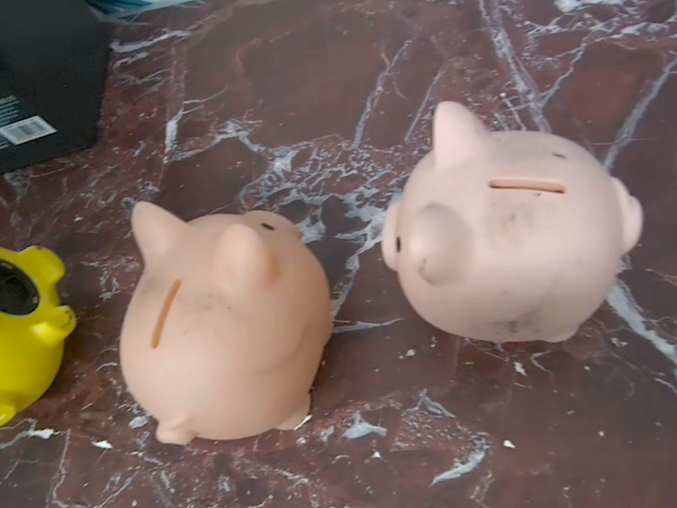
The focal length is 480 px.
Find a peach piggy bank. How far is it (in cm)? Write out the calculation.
Position in the image: (512, 228)
Opposite edges: (404, 187), (611, 286)
Size in the image = sqrt((611 - 404)^2 + (286 - 187)^2) = 229 px
Physical size: about 10.5 cm
Distance = focal length * physical size / size in the image = 480 * 10.5 / 229 = 22.0 cm
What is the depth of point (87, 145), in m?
0.434
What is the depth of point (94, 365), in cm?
34.9
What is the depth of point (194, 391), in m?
0.223
